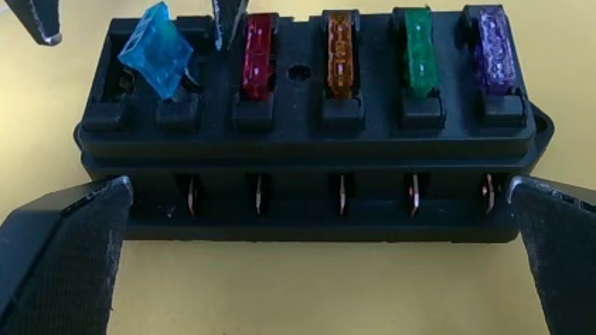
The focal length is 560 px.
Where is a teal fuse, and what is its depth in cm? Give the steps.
Location: (156, 53)
Opposite edges: (135, 26), (196, 80)
Apparent span = sqrt((196 - 135)**2 + (80 - 26)**2) = 81 px
Actual span ~ 1.7 cm
Distance from the camera = focal length * actual span / apparent span = 560 * 1.7 / 81 = 11.8 cm
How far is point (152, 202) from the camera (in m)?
0.129
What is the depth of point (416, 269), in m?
0.126
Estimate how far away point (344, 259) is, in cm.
12.9
